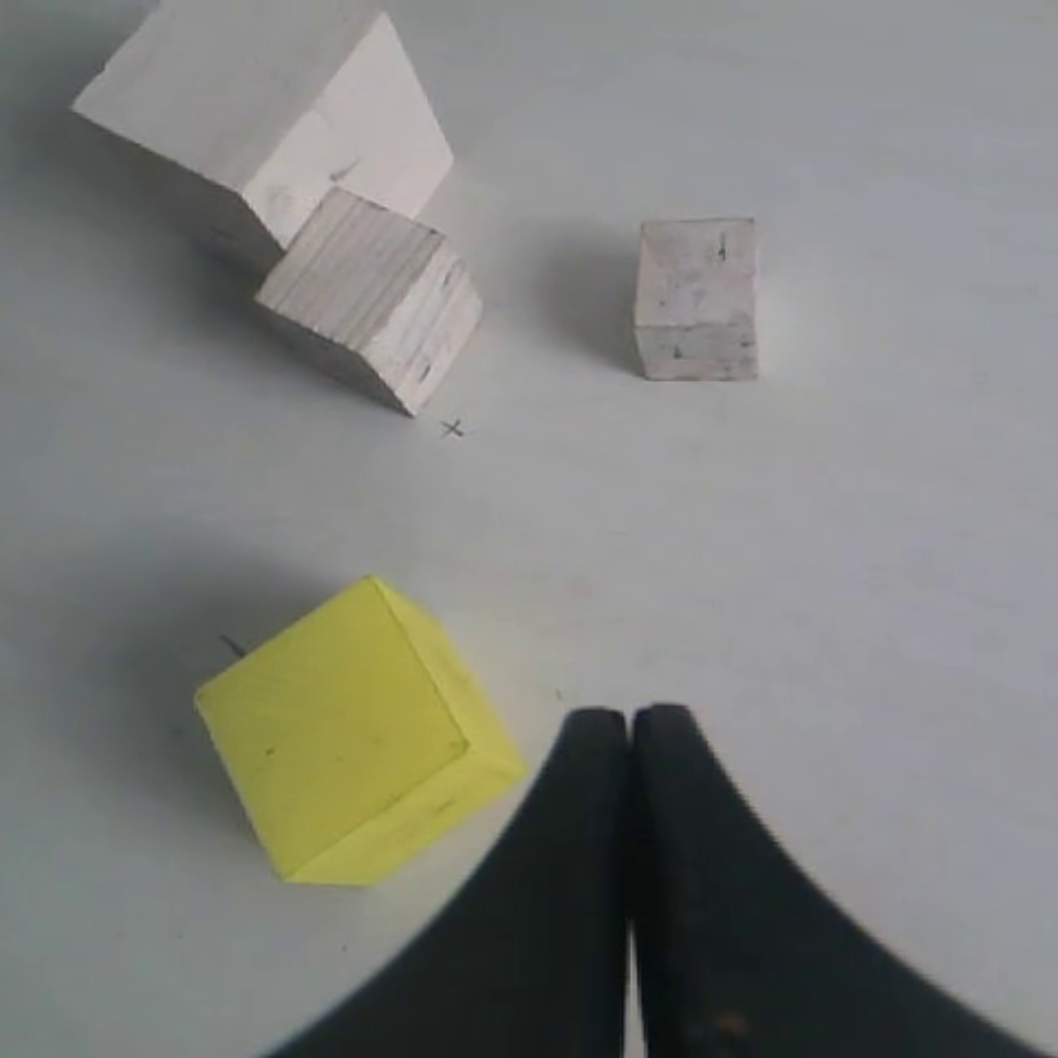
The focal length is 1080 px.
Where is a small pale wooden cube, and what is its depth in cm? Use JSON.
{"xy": [695, 303], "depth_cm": 34.8}
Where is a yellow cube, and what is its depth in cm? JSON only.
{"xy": [358, 737], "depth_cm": 29.5}
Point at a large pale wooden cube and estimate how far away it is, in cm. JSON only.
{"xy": [245, 104], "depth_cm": 35.1}
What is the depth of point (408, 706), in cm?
29.6
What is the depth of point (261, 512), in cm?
39.5
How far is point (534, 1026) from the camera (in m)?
0.064
